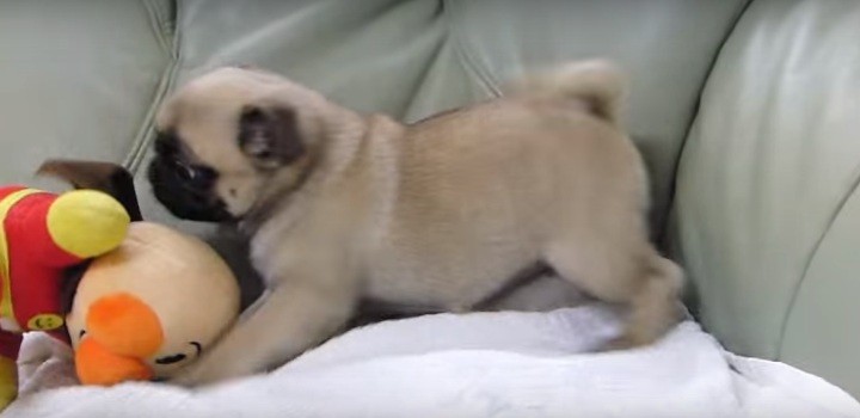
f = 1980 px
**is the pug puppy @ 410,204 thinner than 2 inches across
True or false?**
false

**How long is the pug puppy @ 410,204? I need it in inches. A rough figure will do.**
roughly 11 inches

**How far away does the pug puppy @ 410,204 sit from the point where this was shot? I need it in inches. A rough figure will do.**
roughly 45 inches

